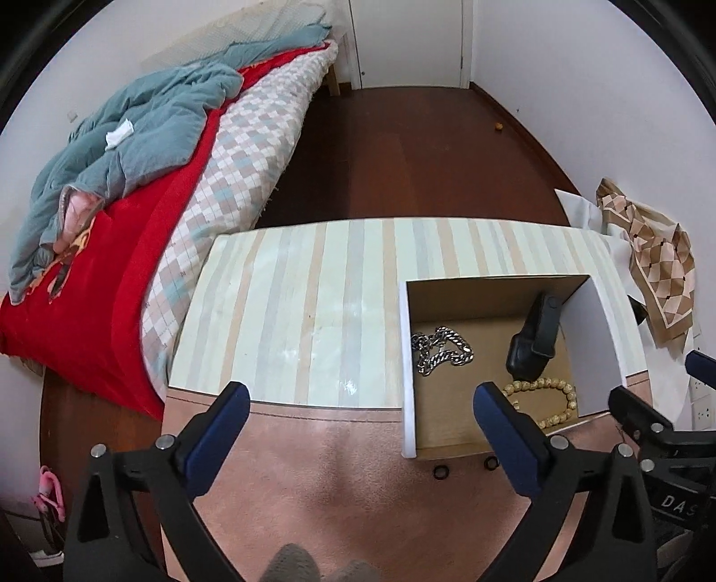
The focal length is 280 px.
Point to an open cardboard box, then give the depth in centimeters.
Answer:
(408,358), 16.7 centimeters

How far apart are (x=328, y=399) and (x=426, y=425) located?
0.09 metres

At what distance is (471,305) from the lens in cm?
22.2

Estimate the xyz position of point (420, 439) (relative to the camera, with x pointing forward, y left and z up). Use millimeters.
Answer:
(203, -50, -112)

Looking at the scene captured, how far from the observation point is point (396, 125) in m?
1.27

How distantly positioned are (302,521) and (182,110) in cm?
72.8

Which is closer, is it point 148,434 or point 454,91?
point 148,434

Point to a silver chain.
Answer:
(441, 349)

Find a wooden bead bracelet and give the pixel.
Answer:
(548, 399)

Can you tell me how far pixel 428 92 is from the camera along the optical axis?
1.54 m

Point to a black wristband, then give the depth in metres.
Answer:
[535,336], 0.186 metres

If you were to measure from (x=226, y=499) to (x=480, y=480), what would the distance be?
229 millimetres

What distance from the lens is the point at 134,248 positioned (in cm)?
27.3

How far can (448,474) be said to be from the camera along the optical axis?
18.5 cm

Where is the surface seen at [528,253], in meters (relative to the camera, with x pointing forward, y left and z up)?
(0.277, -0.199, 0.060)

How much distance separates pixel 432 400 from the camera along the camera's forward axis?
218 mm

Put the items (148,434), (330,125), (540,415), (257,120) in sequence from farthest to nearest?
(330,125) > (148,434) > (257,120) > (540,415)

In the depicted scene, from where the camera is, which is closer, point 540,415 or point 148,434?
point 540,415

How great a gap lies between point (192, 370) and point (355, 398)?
180 mm

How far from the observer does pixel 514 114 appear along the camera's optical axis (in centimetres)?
115.5

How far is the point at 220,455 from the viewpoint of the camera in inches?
3.00
